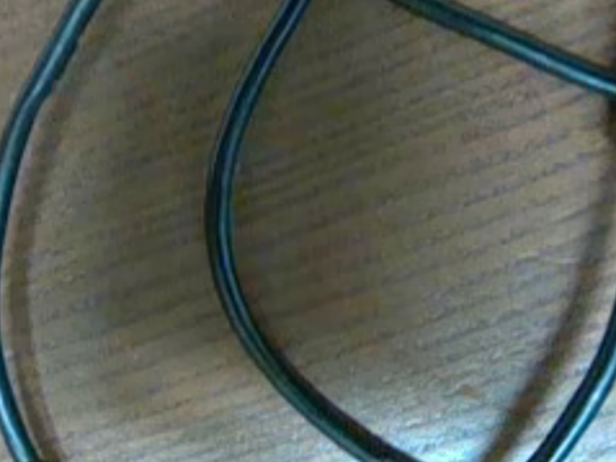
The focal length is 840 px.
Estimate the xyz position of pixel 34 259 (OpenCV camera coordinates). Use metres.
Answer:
(-0.056, 0.006, 0.167)

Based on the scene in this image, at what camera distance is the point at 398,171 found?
0.163m

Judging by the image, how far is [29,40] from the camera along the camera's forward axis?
16.9cm

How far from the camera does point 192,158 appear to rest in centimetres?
16.6

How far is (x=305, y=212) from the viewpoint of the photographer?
0.164 metres

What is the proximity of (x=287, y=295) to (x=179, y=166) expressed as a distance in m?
0.033

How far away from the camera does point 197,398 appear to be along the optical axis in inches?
6.45

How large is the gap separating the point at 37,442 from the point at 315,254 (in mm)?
68

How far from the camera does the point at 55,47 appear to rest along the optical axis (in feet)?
0.541

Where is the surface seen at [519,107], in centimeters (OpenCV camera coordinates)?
(3.9, -2.4, 16.3)

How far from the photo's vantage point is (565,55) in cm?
16.0

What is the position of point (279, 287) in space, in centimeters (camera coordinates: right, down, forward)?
(-0.6, 1.1, 16.4)

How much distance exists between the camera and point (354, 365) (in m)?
0.162

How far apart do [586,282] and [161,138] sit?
3.37 inches

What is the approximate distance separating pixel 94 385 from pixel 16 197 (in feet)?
0.137

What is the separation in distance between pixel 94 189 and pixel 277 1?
53mm

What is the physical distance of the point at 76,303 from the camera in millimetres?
166

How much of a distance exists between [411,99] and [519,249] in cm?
3.5
